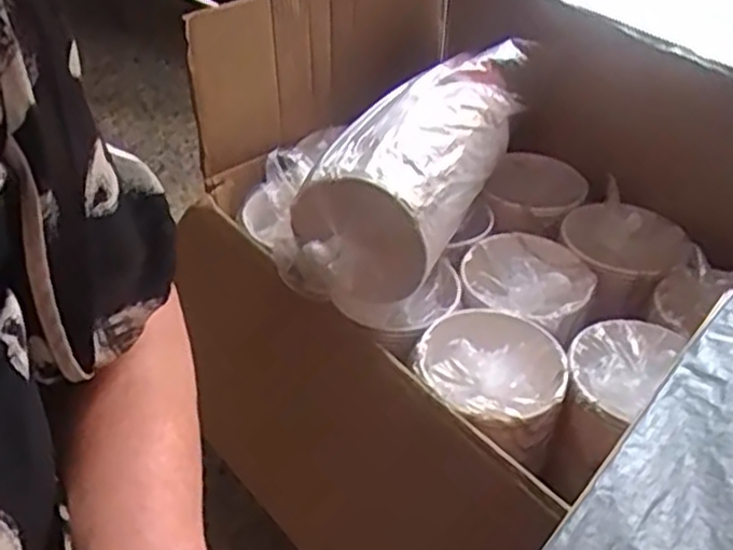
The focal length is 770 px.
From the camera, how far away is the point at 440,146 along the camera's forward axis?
0.832 meters

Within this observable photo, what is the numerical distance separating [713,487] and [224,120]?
2.602 feet

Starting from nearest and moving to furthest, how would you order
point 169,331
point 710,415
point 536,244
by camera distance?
point 169,331
point 710,415
point 536,244

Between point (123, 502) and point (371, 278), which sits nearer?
point (123, 502)

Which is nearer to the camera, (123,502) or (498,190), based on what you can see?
(123,502)

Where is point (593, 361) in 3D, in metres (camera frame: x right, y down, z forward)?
(0.244, 0.093, 0.825)

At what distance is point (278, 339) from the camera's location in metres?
0.894

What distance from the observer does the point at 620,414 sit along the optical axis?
76.7cm

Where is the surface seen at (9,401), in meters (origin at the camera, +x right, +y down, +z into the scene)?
(-0.122, 0.043, 0.261)

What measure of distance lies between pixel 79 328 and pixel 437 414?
502mm

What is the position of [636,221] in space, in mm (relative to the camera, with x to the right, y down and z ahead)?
(338, -67, 958)

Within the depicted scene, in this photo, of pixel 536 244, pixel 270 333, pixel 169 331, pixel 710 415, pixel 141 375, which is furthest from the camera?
pixel 536 244

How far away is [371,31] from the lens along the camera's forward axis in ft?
3.610

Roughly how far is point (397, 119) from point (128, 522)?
61.8cm

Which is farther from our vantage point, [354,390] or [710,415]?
[354,390]

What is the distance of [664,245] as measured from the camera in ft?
3.075

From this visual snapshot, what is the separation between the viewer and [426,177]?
0.800 metres

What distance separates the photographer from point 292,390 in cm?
86.9

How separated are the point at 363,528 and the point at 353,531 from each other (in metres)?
0.013

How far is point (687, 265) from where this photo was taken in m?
0.884

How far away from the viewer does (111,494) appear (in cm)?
31.7

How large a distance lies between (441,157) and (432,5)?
399 mm

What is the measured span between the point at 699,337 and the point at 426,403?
0.973 feet
